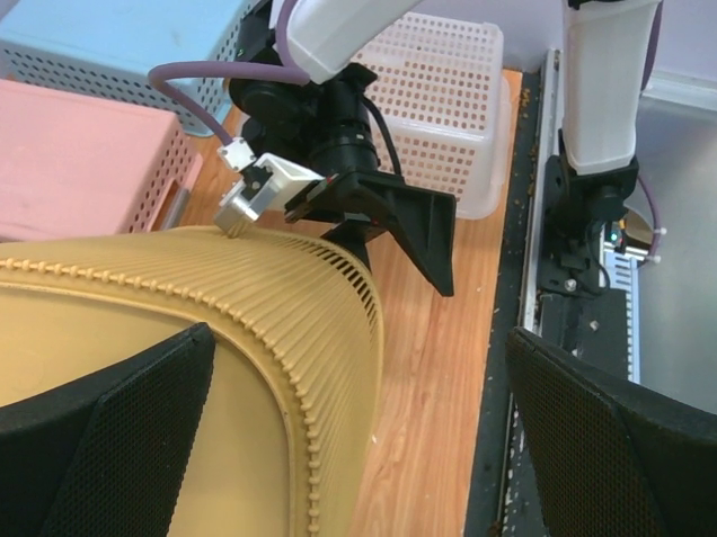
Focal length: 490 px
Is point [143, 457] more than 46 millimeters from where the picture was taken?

yes

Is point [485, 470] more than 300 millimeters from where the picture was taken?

yes

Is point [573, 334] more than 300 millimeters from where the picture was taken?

yes

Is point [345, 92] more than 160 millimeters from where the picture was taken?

yes

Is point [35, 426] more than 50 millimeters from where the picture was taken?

yes

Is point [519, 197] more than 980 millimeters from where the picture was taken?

no

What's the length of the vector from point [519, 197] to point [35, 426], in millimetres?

633 millimeters

